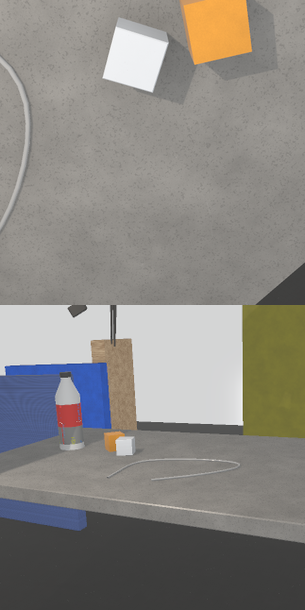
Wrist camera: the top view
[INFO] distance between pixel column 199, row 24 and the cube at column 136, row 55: 4.9 cm.
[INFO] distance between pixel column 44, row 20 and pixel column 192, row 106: 13.9 cm.
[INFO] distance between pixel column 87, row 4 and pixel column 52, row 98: 8.3 cm.
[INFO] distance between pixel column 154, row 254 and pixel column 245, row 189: 11.9 cm.
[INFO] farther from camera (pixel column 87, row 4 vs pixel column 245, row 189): Pixel column 245, row 189.
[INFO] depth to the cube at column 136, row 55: 29.3 cm.
